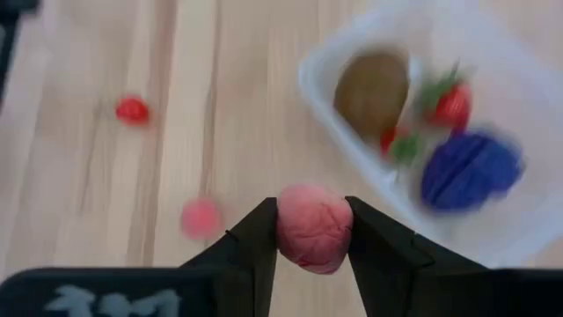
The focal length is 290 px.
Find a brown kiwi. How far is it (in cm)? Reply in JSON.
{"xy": [372, 88], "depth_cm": 18.5}
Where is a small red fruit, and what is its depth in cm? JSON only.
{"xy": [132, 111], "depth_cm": 24.9}
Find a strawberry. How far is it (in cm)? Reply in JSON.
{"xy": [446, 96], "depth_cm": 19.7}
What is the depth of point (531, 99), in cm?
21.6
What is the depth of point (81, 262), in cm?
24.2
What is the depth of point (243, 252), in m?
0.064
